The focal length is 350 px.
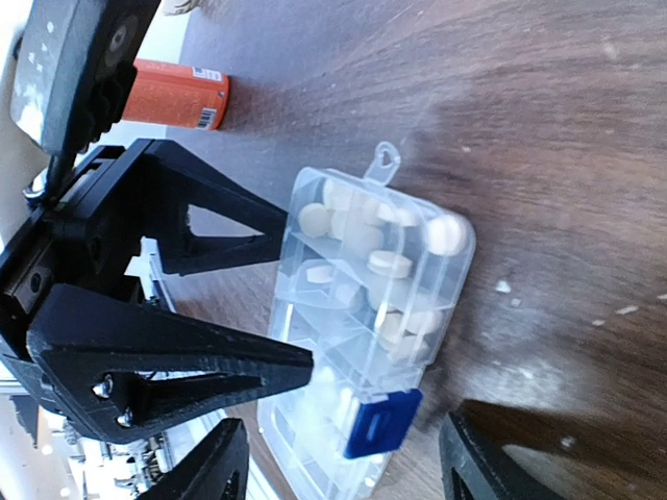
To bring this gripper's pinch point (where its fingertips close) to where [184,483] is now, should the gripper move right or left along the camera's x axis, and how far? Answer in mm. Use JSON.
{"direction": "left", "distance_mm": 34}

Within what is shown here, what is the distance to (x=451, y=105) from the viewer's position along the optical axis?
0.096 metres

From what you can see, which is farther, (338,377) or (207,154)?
(207,154)

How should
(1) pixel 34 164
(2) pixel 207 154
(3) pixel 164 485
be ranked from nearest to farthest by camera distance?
(3) pixel 164 485
(1) pixel 34 164
(2) pixel 207 154

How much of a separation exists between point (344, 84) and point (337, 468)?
14.9cm

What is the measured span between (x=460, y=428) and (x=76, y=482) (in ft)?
13.983

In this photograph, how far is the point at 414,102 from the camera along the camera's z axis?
10.8 cm

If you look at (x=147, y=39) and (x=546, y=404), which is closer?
(x=546, y=404)

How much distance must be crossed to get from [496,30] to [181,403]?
0.151 metres

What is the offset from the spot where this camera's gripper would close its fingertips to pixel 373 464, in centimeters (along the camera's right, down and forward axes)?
(1.0, 1.7, 1.0)

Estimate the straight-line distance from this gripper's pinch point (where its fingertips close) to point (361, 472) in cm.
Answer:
2.4

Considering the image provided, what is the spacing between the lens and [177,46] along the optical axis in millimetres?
565

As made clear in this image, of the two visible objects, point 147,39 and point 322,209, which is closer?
point 322,209

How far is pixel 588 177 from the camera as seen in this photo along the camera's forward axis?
2.56 inches

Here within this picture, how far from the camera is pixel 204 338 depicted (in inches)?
3.42

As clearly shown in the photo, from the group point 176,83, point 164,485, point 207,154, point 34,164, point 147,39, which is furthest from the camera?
point 147,39

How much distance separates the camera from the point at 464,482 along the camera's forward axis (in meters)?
0.077

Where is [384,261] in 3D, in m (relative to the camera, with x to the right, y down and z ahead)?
(0.012, 0.004, 0.096)

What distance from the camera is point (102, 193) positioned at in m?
0.102

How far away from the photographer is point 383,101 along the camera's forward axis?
12.0 cm

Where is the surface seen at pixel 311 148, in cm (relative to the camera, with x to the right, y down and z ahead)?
(-1.3, -4.6, 15.9)

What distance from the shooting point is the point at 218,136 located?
0.280m

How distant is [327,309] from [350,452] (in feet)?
0.152

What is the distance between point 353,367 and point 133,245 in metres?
0.109

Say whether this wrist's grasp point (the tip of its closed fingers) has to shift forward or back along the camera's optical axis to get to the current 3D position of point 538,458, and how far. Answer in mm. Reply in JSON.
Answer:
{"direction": "back", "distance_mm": 22}

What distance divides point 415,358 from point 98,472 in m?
4.351

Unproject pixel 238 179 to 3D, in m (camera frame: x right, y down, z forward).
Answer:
(-0.070, -0.047, 0.236)
